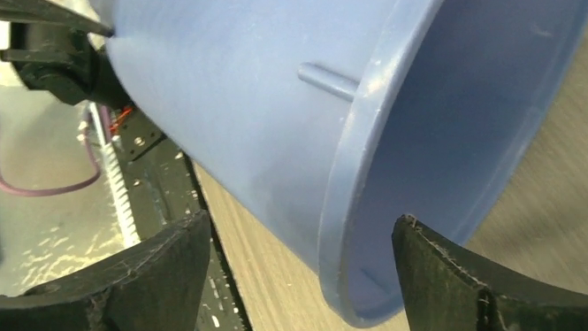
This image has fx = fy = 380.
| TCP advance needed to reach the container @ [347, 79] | 14 millimeters |
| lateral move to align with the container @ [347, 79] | Right: 15 millimeters |
